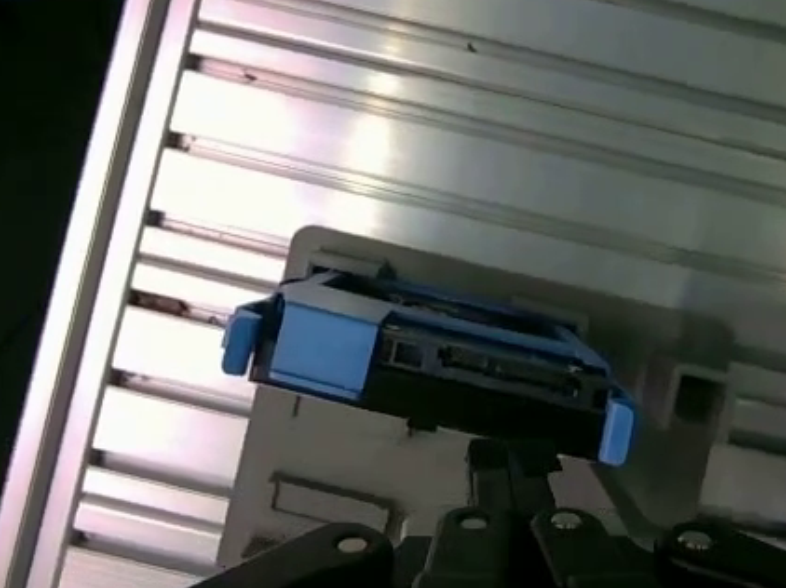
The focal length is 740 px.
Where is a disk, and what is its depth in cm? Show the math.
Pixel: (429, 358)
Edge pixels: (234, 312), (635, 406)
Size in pixels = √((635 − 234)² + (406 − 312)²) = 412 px
True size ≈ 11.0 cm
Distance from the camera = focal length × true size ÷ size in pixels = 740 × 11.0 ÷ 412 = 19.8 cm
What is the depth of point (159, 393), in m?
0.362
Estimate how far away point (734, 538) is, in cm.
11.0
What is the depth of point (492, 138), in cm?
36.7
